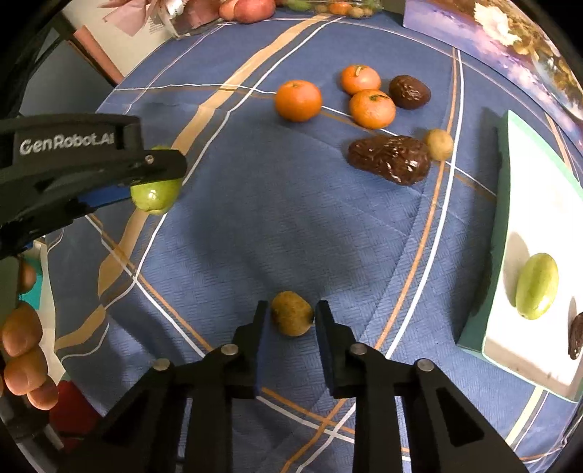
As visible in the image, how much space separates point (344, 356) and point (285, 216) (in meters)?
0.095

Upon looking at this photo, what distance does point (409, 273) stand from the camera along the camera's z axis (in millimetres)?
124

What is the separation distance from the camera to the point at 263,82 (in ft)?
0.587

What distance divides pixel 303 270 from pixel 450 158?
0.149 metres

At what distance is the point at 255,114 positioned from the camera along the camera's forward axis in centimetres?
16.9

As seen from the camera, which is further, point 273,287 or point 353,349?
point 273,287

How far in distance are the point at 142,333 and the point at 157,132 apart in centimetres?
20.4

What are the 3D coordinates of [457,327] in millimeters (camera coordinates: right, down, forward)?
(110, 51, 110)

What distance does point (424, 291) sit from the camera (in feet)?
0.393

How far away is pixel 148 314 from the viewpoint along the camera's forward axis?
0.472 ft

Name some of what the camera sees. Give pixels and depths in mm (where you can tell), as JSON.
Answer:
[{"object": "small brown fruit", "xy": [291, 312], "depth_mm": 116}, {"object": "tray", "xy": [502, 203]}]

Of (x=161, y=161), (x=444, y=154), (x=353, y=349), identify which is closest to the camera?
(x=353, y=349)

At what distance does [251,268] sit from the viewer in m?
0.140

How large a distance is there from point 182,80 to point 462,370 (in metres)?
0.426

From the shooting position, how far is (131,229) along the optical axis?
166 mm

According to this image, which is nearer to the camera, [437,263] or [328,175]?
[437,263]

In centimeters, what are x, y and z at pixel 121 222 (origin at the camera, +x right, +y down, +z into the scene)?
(-16.4, -2.7, 17.1)

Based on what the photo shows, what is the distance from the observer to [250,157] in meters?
0.158
